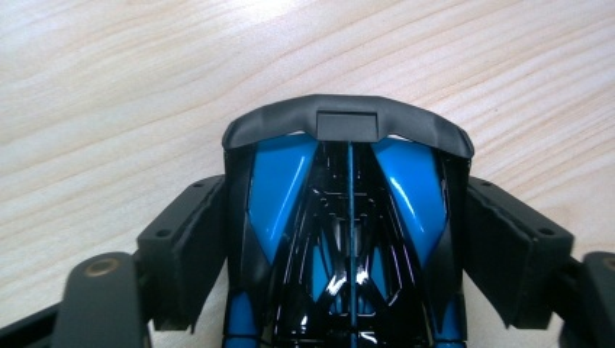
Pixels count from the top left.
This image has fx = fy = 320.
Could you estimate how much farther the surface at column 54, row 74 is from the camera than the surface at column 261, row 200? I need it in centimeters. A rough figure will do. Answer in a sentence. The surface at column 54, row 74 sits deeper in the scene than the surface at column 261, row 200, by 5 cm.
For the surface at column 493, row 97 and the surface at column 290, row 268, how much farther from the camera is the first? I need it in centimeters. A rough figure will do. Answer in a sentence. The depth offset of the surface at column 493, row 97 relative to the surface at column 290, row 268 is 5 cm.
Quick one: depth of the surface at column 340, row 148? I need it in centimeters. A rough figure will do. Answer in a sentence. As far as I can tell, the surface at column 340, row 148 is 8 cm from the camera.
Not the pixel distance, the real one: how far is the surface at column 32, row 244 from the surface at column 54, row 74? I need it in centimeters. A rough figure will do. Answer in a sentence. A straight line from the surface at column 32, row 244 to the surface at column 54, row 74 would be 7 cm long.
